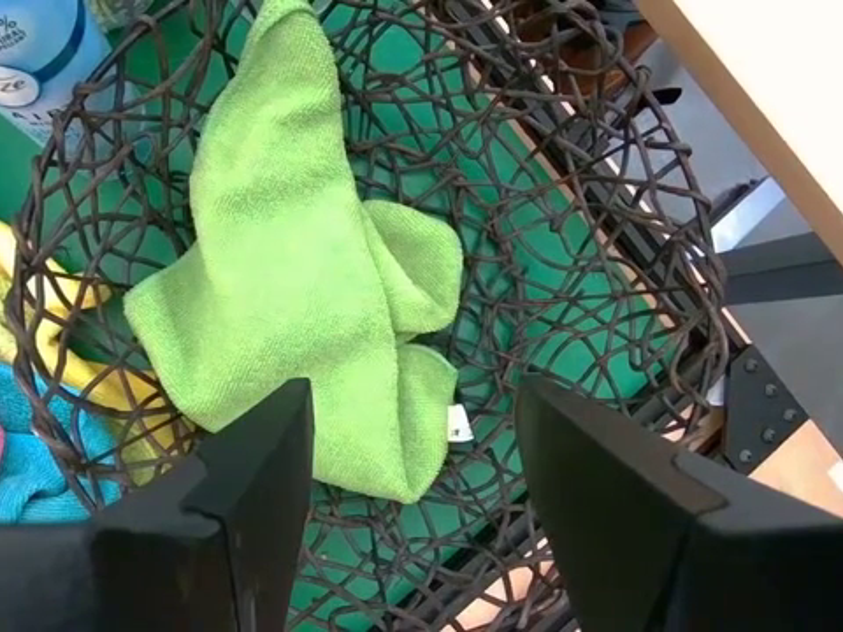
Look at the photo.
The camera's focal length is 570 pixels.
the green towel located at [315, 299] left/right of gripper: left
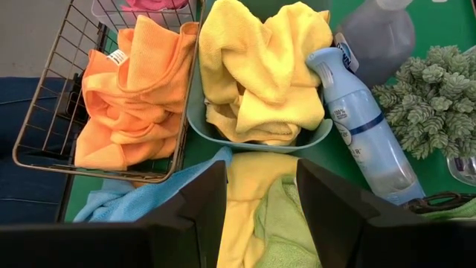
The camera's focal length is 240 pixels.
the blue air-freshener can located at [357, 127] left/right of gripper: right
